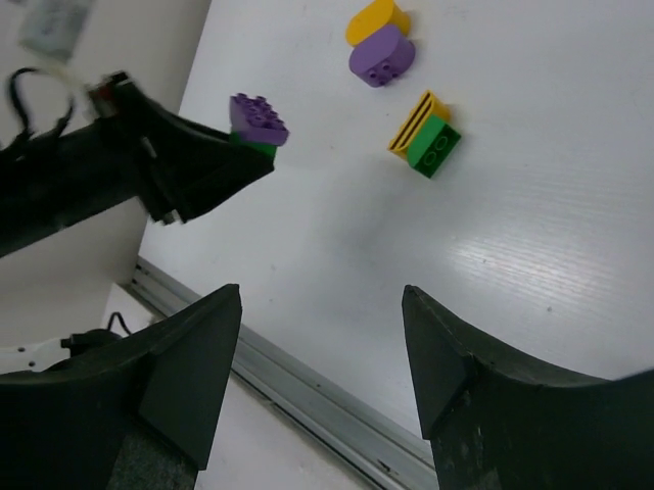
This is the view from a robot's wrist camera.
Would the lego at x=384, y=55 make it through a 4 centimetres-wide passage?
no
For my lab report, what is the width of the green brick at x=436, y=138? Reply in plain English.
From the image, the width of the green brick at x=436, y=138 is estimated at 4.6 centimetres.
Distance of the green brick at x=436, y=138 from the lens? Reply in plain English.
The depth of the green brick at x=436, y=138 is 34.4 centimetres.
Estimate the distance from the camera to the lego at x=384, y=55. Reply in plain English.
The depth at the lego at x=384, y=55 is 39.2 centimetres.
